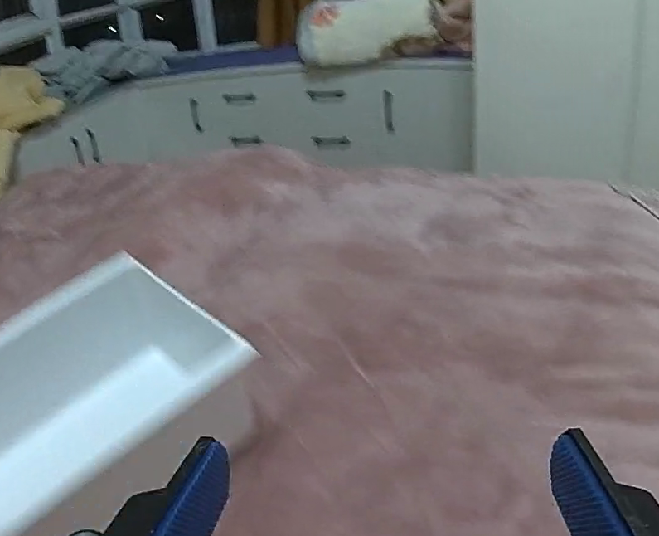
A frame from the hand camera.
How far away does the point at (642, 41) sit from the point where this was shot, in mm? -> around 923 mm
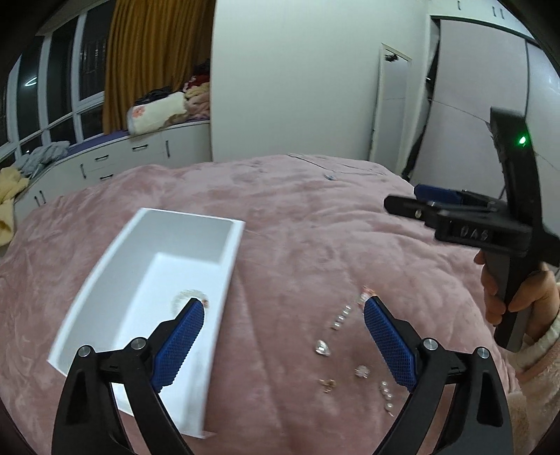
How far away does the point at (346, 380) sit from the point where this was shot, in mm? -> around 248 mm
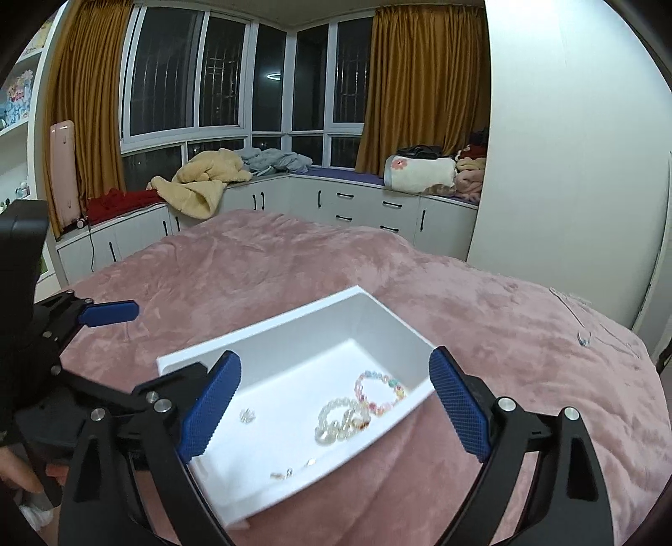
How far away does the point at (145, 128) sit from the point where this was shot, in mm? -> around 1272 mm
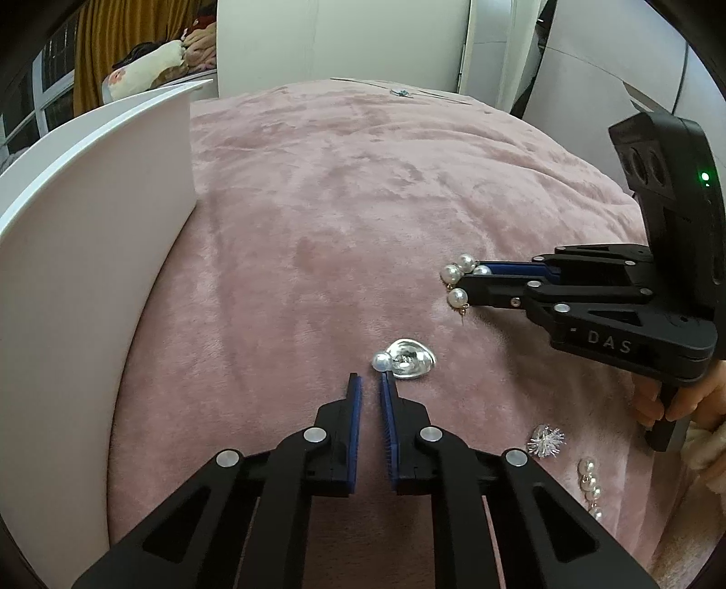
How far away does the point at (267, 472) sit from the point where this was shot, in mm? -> around 60 mm
